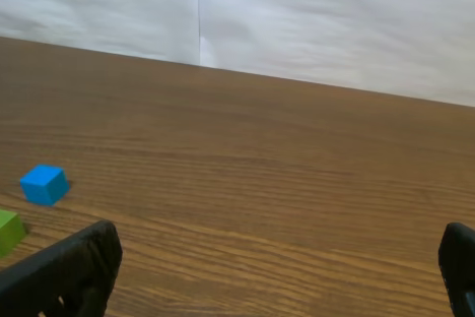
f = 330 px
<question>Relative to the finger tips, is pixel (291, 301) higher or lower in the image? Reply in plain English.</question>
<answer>Pixel (291, 301) is lower in the image.</answer>
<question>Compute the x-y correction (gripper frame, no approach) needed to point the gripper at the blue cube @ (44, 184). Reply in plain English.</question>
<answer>Aligning the claw with the blue cube @ (44, 184) in the gripper's frame takes 22.4 cm to the left and 11.2 cm down.</answer>
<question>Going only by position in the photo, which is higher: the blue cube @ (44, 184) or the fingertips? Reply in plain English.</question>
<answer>The blue cube @ (44, 184) is higher in the photo.</answer>
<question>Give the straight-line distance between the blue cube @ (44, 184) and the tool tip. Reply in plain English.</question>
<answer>The straight-line distance between the gripper tips and the blue cube @ (44, 184) is 30.5 cm.</answer>
